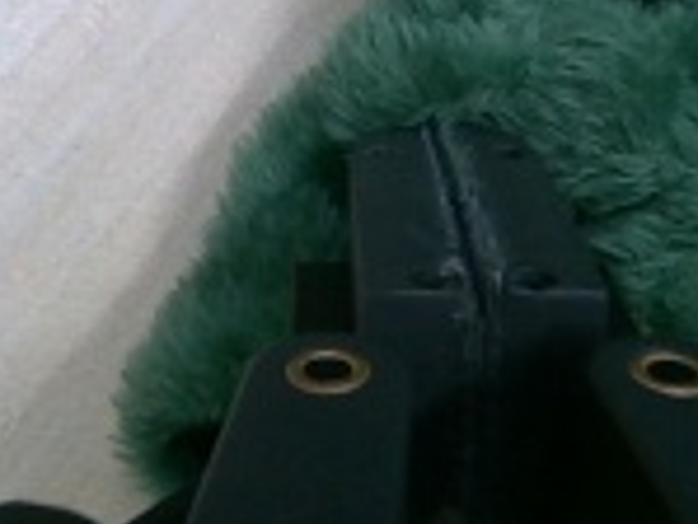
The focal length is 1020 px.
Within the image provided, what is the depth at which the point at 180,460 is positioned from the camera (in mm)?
91

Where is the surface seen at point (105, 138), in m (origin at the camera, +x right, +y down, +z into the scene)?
(-0.028, -0.014, 0.114)

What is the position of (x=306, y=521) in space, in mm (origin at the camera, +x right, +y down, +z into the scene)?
(-2, 14, 57)

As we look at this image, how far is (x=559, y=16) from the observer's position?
0.317ft

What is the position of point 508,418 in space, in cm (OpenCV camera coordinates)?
(1.2, 1.1, 7.7)

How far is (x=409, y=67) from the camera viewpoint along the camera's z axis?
0.094 metres

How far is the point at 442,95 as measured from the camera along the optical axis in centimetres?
9.5

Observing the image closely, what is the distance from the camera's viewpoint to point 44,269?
0.110m

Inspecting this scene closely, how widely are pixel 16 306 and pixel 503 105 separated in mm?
55

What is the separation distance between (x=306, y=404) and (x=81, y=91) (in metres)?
0.062

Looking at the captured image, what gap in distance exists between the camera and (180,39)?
118 millimetres

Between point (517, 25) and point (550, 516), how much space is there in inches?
1.75

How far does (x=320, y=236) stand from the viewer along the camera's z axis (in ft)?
0.311

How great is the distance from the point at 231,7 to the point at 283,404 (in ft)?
0.222

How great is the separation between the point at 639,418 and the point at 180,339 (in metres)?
0.043

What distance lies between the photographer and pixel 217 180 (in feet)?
0.371

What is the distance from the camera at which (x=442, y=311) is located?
0.075 meters
